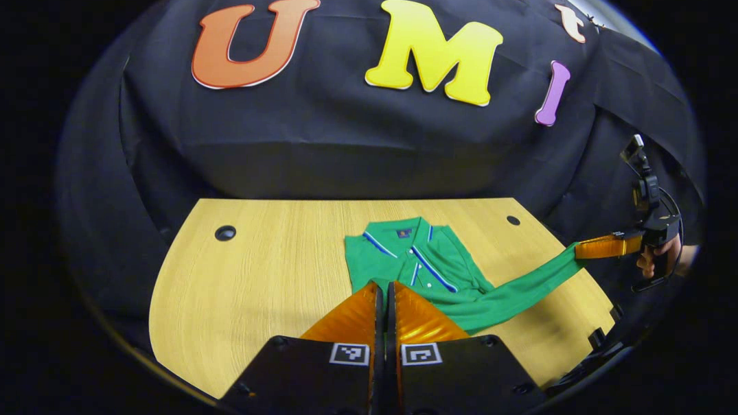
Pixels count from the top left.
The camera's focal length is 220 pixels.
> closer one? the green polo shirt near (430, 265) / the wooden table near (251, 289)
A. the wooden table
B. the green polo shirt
A.
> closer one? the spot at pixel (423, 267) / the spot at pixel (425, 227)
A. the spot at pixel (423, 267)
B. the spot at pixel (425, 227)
A.
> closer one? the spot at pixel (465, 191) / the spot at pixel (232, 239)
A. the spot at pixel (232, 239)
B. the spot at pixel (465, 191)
A.
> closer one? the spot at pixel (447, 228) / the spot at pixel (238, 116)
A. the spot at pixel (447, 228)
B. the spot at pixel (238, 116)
B.
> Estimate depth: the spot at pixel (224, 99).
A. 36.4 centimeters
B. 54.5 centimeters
A.
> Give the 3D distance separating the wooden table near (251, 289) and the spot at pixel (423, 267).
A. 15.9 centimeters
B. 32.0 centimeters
B.
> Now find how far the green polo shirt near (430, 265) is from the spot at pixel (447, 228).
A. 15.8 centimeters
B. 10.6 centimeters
A.
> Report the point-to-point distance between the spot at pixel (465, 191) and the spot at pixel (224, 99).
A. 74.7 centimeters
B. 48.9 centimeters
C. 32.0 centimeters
A.
